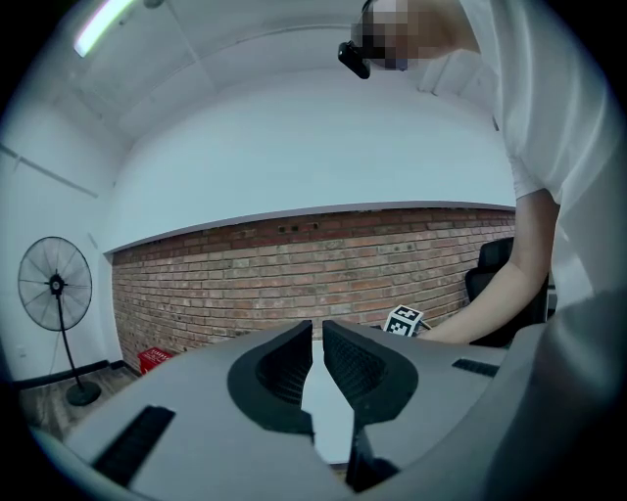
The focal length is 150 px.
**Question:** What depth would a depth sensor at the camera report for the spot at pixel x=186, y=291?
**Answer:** Approx. 79.1 cm

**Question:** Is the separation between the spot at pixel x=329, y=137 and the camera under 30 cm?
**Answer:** No

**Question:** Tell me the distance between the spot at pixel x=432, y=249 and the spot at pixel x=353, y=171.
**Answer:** Approx. 65.5 cm

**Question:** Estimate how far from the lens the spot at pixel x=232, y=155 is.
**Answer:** Approx. 76.2 cm

